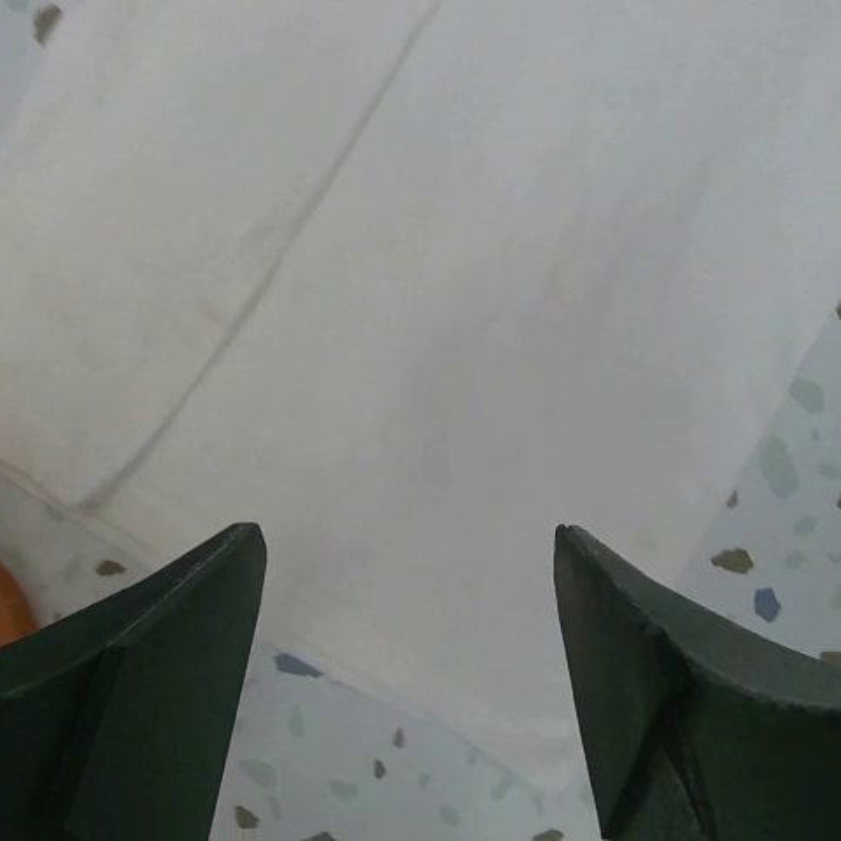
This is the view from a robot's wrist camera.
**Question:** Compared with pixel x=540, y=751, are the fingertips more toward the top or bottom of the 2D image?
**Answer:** Top.

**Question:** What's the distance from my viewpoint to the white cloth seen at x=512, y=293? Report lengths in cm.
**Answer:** 29.8 centimetres.

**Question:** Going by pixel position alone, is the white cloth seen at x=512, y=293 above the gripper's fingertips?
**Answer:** Yes.

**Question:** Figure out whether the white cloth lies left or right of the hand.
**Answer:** Right.

